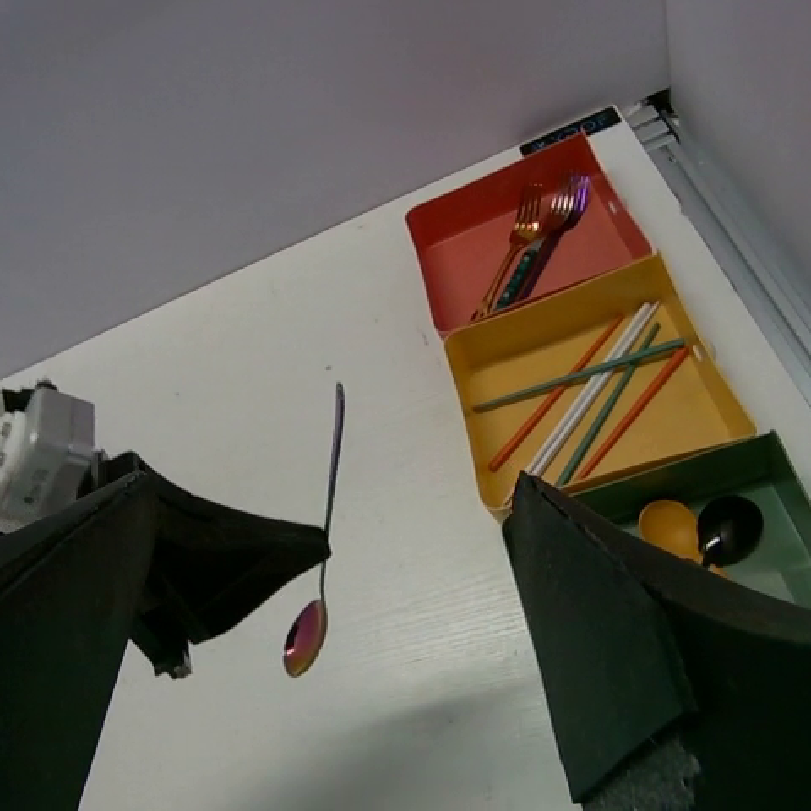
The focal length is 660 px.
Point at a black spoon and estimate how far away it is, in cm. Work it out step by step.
Pixel: (730, 522)
Edge pixels: (727, 495), (732, 563)
Apparent size = √((732 - 727)² + (563 - 495)²) = 68 px
Physical size ≈ 5.1 cm
Depth = focal length · physical size / apparent size = 660 · 5.1 / 68 = 49.5 cm
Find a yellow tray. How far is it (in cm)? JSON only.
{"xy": [524, 347], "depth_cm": 62.7}
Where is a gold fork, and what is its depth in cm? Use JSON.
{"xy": [527, 218], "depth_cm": 69.9}
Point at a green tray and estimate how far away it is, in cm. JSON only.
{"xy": [794, 565], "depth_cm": 45.3}
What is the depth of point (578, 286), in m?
0.57
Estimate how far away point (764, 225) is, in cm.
60.9
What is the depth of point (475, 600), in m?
0.54
